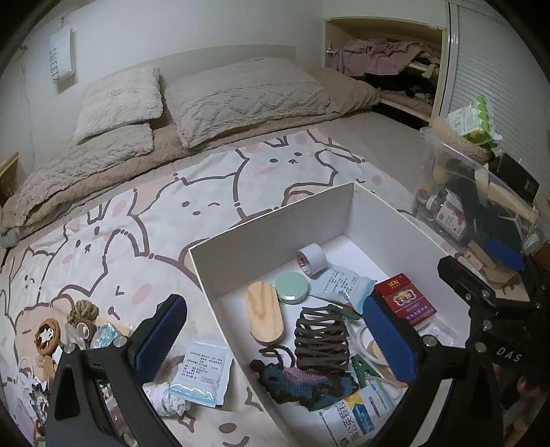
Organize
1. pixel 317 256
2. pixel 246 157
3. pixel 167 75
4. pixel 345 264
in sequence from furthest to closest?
1. pixel 167 75
2. pixel 246 157
3. pixel 345 264
4. pixel 317 256

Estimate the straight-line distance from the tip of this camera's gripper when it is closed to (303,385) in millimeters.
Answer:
144

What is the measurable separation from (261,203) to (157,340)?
39.1 cm

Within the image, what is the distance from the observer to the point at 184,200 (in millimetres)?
459

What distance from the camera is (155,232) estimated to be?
39.2 cm

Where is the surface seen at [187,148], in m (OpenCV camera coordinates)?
(-0.285, -0.291, 0.617)

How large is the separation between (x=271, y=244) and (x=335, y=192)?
4.76 inches

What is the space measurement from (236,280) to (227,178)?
1.008 feet

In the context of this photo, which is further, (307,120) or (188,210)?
(307,120)

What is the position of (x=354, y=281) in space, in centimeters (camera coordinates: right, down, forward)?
(11.7, 6.6, 28.2)

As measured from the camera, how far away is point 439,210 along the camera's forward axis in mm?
352

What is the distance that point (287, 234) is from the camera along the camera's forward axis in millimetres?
297

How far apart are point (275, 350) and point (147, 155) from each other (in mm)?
675

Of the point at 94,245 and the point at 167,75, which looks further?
the point at 167,75

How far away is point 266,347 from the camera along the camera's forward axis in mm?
246

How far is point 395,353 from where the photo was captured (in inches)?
2.68

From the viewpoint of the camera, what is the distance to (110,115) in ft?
1.68

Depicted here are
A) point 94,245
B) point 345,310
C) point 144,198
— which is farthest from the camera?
point 144,198

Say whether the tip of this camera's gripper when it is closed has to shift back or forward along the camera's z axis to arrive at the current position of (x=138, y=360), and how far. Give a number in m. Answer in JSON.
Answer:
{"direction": "back", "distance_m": 0.073}

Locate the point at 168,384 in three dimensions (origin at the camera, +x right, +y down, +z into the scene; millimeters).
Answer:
(-122, 175, 180)

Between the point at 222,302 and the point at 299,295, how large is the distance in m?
0.11

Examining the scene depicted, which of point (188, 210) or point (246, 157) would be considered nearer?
point (188, 210)

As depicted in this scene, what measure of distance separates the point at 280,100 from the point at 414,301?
0.80 meters

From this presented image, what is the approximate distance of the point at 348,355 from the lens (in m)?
0.19

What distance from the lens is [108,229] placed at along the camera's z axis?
0.40 metres

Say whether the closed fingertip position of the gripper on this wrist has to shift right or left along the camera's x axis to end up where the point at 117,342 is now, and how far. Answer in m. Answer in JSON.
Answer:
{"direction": "left", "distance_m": 0.064}

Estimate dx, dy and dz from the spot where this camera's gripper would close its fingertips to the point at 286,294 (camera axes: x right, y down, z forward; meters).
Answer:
(0.020, 0.048, 0.157)
